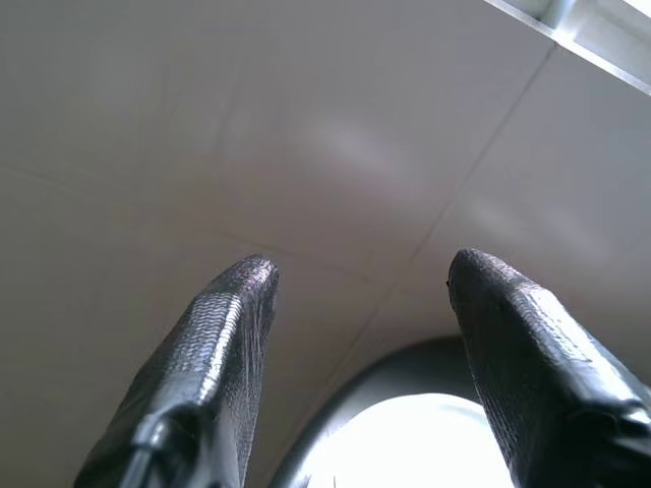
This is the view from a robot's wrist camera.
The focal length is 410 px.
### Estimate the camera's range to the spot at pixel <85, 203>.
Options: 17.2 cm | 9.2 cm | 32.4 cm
32.4 cm

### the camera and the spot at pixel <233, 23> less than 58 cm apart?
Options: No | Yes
Yes

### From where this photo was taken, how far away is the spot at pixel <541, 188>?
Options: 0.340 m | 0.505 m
0.340 m

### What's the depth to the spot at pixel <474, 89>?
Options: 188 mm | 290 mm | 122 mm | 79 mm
290 mm

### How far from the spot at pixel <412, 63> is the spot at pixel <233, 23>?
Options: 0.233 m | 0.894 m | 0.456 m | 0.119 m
0.119 m

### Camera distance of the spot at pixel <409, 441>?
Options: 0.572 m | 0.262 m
0.262 m

